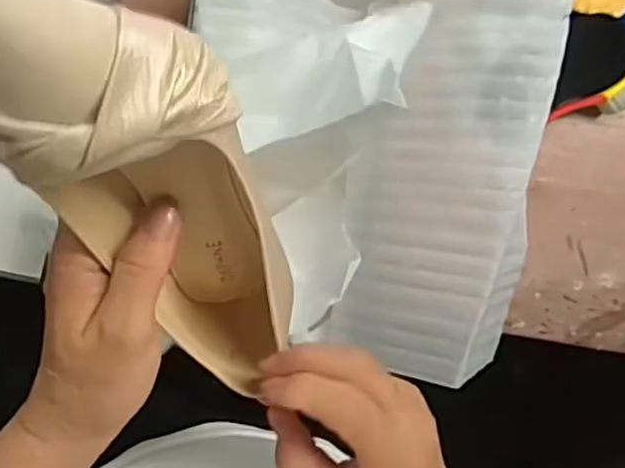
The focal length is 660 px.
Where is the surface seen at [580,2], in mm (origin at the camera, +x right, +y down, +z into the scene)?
(231, -201, 575)

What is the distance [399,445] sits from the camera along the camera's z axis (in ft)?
0.969

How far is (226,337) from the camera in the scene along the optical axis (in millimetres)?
351

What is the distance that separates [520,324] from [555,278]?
0.052m

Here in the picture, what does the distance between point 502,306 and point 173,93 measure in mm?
356

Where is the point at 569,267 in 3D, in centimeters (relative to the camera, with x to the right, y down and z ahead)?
(22.8, 2.9, 60.8)

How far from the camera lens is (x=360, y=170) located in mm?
512

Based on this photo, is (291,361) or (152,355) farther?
(291,361)

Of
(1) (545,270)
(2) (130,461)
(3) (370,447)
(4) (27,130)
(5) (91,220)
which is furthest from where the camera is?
(1) (545,270)

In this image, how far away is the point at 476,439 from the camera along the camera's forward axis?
53.69 inches

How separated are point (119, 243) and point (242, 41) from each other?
25.4 centimetres

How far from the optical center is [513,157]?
17.62 inches

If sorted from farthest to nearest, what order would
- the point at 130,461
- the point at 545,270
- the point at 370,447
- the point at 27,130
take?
the point at 545,270
the point at 130,461
the point at 370,447
the point at 27,130

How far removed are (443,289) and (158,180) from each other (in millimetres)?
245

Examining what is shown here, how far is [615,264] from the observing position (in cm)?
60.9

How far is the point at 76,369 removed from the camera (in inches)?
10.51

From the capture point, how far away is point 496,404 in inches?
52.33

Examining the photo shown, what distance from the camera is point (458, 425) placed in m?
1.393

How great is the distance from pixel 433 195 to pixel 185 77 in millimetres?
294

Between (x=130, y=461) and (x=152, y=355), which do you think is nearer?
(x=152, y=355)

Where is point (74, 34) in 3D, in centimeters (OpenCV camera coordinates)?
(-6.6, -5.5, 17.5)

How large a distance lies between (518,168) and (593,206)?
7.85 inches

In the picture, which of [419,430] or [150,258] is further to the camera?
[419,430]
